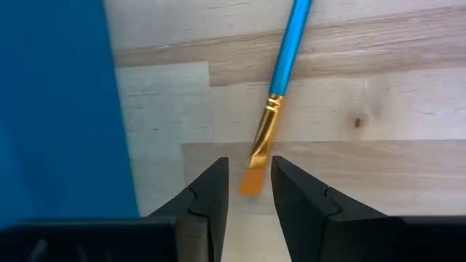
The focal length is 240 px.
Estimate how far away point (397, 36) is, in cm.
10.9
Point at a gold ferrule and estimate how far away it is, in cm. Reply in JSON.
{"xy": [267, 124], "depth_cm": 12.3}
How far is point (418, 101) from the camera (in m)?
0.114
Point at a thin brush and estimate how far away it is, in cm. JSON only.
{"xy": [253, 178], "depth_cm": 13.3}
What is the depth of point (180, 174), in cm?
14.4
